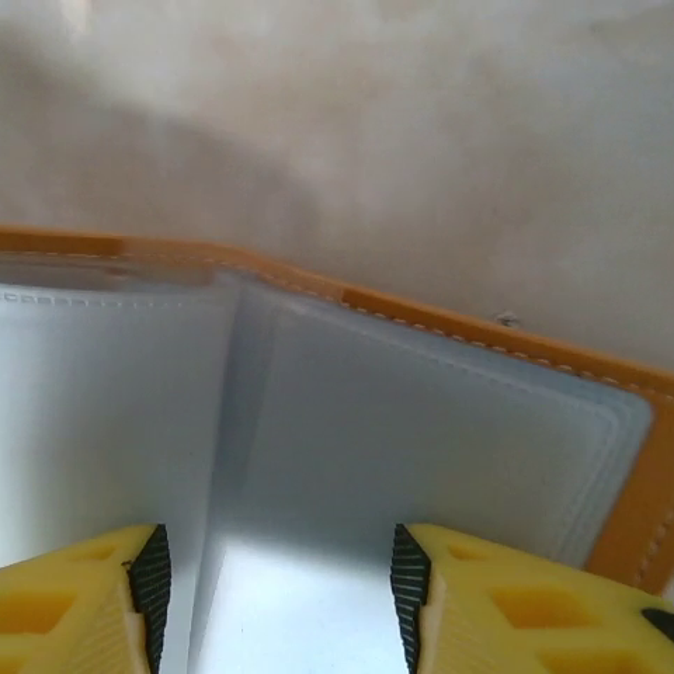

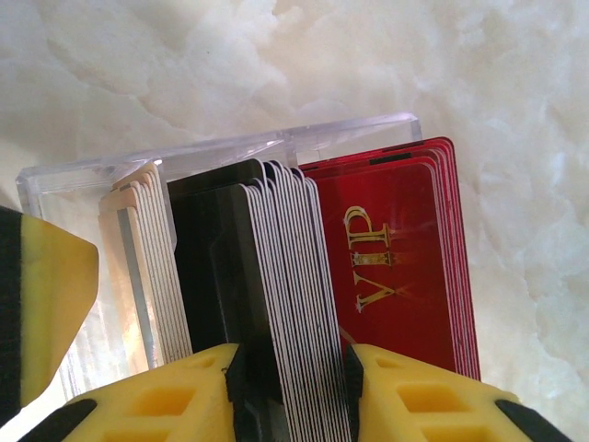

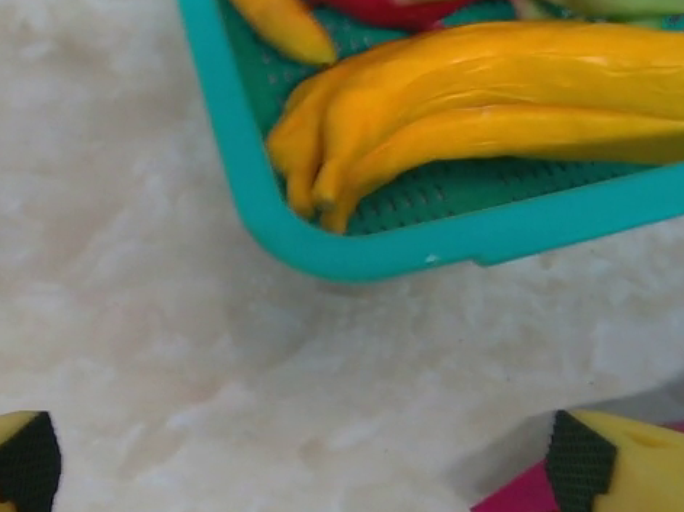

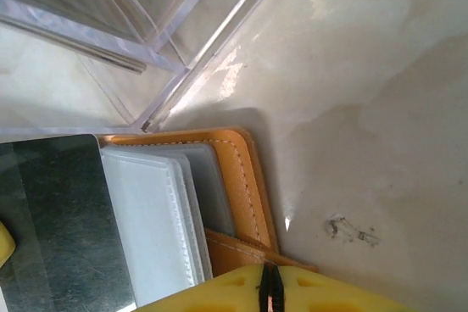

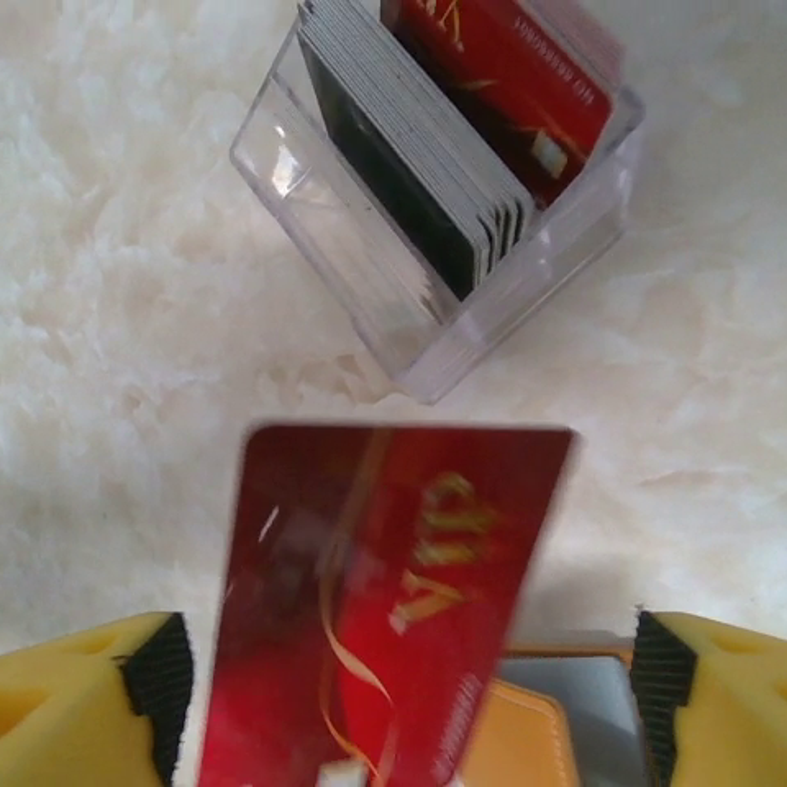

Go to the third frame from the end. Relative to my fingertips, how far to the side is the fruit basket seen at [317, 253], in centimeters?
0.4cm right to line up with the fruit basket seen at [317, 253].

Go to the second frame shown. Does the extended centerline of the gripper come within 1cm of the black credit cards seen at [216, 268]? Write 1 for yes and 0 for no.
0

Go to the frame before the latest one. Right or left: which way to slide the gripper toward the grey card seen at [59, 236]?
Left for the grey card seen at [59, 236].

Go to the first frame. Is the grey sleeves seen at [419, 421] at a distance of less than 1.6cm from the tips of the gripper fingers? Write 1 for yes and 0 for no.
0

